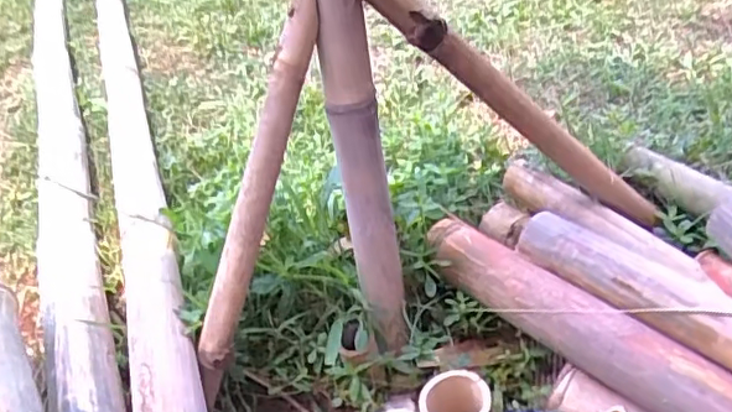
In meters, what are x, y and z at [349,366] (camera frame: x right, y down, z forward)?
(-0.019, 0.198, 0.855)

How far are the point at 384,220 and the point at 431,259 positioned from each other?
9.4 cm

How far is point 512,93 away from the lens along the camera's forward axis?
0.80 metres

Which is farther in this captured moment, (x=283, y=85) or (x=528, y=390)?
(x=528, y=390)

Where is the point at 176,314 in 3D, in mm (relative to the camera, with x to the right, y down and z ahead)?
(-219, 127, 815)

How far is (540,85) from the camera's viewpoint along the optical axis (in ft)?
4.48

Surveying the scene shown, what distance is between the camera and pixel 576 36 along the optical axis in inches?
60.31

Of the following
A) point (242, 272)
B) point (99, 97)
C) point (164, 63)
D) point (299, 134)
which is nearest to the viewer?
point (242, 272)

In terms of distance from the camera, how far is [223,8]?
197.7 centimetres

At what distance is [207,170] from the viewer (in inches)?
46.97

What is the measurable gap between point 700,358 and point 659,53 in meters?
0.90

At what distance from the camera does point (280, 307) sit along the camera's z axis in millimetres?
966

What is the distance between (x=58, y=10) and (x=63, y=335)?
1.46 m

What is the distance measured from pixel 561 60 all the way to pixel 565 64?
0.02 meters

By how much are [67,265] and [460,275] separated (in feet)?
1.83

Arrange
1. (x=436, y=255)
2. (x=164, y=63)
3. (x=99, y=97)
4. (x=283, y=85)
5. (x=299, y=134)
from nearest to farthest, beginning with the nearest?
(x=283, y=85) → (x=436, y=255) → (x=299, y=134) → (x=99, y=97) → (x=164, y=63)

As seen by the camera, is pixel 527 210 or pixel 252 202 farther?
pixel 527 210

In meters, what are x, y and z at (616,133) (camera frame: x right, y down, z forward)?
(0.426, -0.124, 1.164)

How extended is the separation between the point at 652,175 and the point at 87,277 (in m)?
0.79

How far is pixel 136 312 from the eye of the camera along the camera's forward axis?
2.750 ft

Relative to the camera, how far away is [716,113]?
1.18m

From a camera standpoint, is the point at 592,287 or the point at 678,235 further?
the point at 678,235

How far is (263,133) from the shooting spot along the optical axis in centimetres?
74.0
